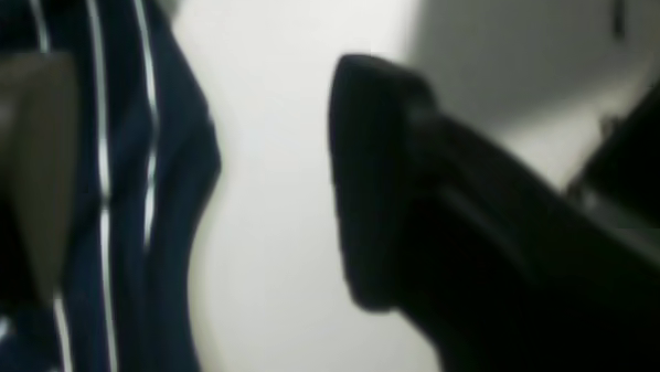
Give me the range from the camera to point (208, 330).
=> 23.0 centimeters
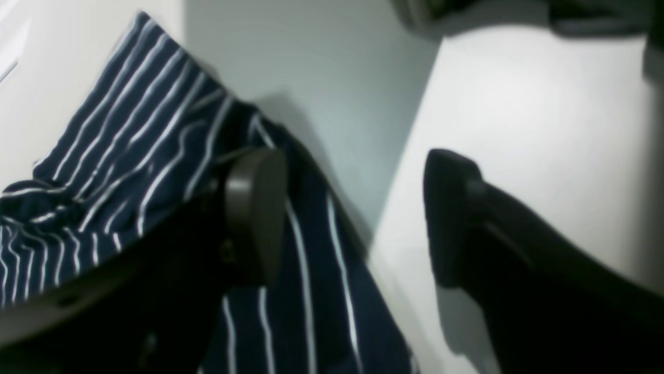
Give me the range from the camera to point (80, 137).
=> 32.1 centimeters
